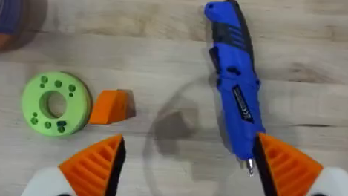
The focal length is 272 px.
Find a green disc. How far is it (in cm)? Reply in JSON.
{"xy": [55, 103], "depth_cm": 38.1}
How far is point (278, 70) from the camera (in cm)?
37.1
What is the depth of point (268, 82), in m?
0.373
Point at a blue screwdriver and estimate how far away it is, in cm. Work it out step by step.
Position in the image: (236, 81)
Endpoints: (217, 89), (259, 82)
Size in pixels = √((259 − 217)² + (89 − 82)²) = 43 px
Actual size ≈ 5.5 cm
Depth = focal length × actual size / size in pixels = 272 × 5.5 / 43 = 34.8 cm
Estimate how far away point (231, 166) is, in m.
0.385
